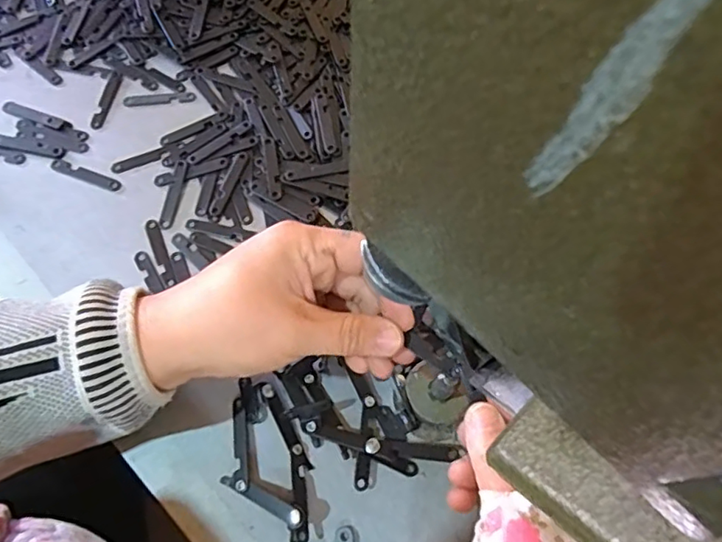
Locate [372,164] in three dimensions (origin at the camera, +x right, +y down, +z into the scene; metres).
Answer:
(0.002, -0.019, 0.100)

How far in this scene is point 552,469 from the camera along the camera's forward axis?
16.1 cm

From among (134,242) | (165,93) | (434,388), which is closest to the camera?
(434,388)

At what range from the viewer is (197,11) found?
44.9 cm

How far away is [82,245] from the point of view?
0.379 metres

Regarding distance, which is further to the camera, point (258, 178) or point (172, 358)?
point (258, 178)

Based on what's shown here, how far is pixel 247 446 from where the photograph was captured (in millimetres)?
336

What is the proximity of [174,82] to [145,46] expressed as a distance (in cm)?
4.2

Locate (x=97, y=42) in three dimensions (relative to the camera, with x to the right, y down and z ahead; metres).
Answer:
(-0.205, -0.178, 0.442)

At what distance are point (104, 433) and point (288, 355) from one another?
0.104m

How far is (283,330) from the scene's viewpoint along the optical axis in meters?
0.264

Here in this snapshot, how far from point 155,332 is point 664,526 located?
0.215m

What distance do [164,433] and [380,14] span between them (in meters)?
0.321

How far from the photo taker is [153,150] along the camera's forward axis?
0.407m

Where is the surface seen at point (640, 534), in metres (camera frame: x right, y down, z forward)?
(0.066, 0.061, 0.133)

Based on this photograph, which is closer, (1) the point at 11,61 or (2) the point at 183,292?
(2) the point at 183,292

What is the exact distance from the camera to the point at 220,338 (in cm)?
26.6

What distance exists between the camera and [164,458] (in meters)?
0.334

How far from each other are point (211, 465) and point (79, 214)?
0.623 ft

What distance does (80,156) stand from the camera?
40.7 centimetres

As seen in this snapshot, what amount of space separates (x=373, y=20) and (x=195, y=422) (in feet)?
1.032

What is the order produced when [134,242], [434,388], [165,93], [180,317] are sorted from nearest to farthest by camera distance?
[180,317], [434,388], [134,242], [165,93]

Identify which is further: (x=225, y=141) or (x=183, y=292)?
(x=225, y=141)
